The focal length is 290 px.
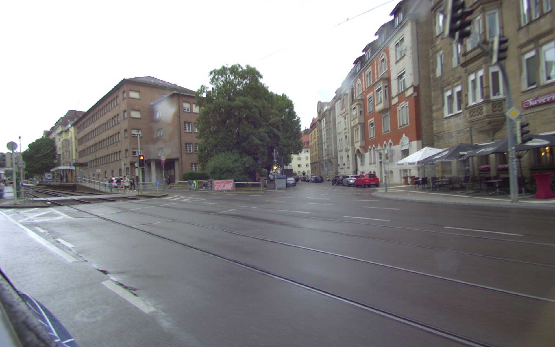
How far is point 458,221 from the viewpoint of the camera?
7865 mm

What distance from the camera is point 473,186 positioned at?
65.8 feet

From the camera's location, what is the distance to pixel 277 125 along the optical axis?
125ft

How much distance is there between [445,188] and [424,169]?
8048mm

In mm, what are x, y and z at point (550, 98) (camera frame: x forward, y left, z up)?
(14636, -14062, 3643)

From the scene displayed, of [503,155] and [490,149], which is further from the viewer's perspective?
[503,155]

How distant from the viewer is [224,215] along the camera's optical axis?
10.4m

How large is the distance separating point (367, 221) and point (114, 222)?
8217 millimetres

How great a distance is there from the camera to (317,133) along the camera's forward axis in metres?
77.4

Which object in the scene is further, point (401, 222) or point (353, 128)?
point (353, 128)

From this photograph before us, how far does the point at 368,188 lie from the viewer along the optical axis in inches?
1183

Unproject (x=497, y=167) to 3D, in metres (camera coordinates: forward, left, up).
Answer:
(18.52, -14.43, 0.32)

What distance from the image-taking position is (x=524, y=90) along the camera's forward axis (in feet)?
52.6

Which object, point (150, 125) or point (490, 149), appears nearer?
point (490, 149)

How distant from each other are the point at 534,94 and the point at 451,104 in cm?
947

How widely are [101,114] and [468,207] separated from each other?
68.5 m

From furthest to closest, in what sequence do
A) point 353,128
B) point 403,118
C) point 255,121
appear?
1. point 353,128
2. point 255,121
3. point 403,118

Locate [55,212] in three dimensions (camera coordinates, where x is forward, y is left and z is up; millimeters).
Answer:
(13533, 10234, -1812)

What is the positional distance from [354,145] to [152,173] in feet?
104

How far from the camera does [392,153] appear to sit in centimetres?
2919

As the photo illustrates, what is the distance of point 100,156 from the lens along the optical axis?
63126mm

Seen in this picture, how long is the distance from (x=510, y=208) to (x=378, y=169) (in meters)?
28.0

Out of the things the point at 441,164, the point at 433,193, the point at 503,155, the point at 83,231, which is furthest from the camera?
the point at 441,164
